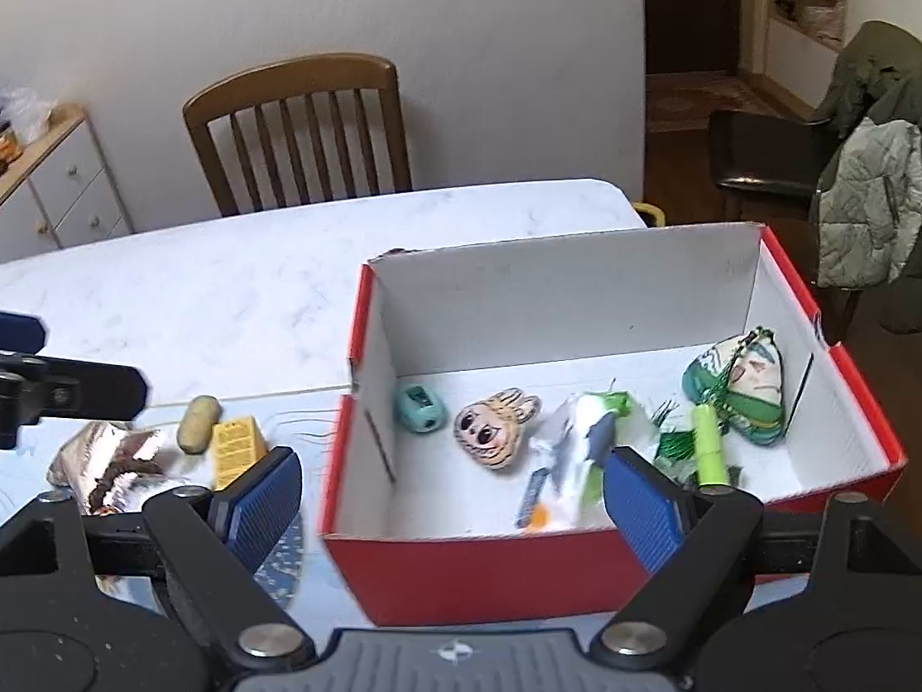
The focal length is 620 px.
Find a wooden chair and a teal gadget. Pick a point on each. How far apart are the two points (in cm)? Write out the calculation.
Wooden chair: pixel (303, 131), depth ≈ 123.8 cm
Teal gadget: pixel (420, 408), depth ≈ 42.4 cm
Difference across the image ≈ 53.1 cm
Depth difference = 123.8 - 42.4 = 81.4 cm
Distance = √(difference across the image² + depth difference²) = √(53.1² + 81.4²) = 97.2 cm
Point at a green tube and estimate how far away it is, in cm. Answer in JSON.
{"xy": [708, 445], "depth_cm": 33.1}
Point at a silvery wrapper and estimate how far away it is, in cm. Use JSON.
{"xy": [117, 462], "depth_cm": 37.5}
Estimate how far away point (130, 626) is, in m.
0.053
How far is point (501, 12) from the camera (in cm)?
118.7
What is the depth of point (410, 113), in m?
1.314
